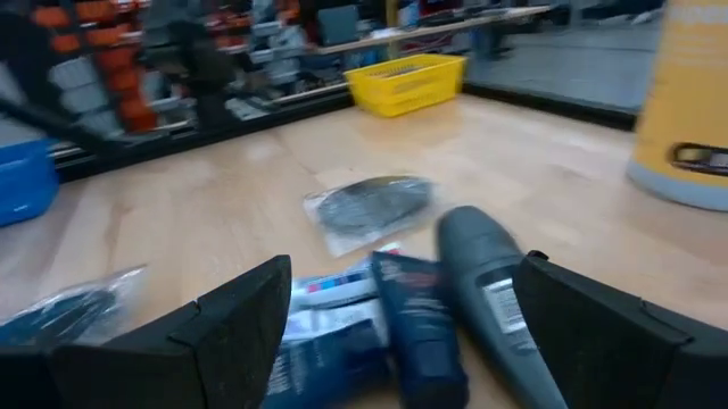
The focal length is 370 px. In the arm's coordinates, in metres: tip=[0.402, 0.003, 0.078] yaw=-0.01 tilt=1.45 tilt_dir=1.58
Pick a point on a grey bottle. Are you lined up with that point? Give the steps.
Grey bottle: pixel (489, 289)
Where the gripper would land if lowered vertically: below the image
Offset right in the image ≈ 0.039 m
Offset up in the image ≈ 0.045 m
Image right, in the arm's axes = (cos(yaw), sin(yaw)) = (cos(-0.01), sin(-0.01)) = (1.000, -0.010)
Image up, in the arm's axes = (-sin(yaw), cos(yaw)) = (0.010, 1.000)
Move = offset right × image right + offset up × image up = 0.039 × (1.000, -0.010) + 0.045 × (0.010, 1.000) = (0.039, 0.045) m
Target = tip + move = (0.402, 0.003) + (0.039, 0.045) = (0.441, 0.048) m
Length of the move = √(0.039² + 0.045²) = 0.060 m
Lined up (within 0.02 m)? 0.060 ≥ 0.02, so no
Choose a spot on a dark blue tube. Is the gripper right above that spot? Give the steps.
Dark blue tube: pixel (420, 324)
Where the gripper would land if lowered vertically: below the image
Offset right in the image ≈ 0.005 m
Offset up in the image ≈ 0.035 m
Image right, in the arm's axes = (cos(yaw), sin(yaw)) = (cos(-0.01), sin(-0.01)) = (1.000, -0.010)
Image up, in the arm's axes = (-sin(yaw), cos(yaw)) = (0.010, 1.000)
Move = offset right × image right + offset up × image up = 0.005 × (1.000, -0.010) + 0.035 × (0.010, 1.000) = (0.005, 0.035) m
Target = tip + move = (0.402, 0.003) + (0.005, 0.035) = (0.407, 0.038) m
Length of the move = √(0.005² + 0.035²) = 0.035 m
Lined up (within 0.02 m)? 0.035 ≥ 0.02, so no
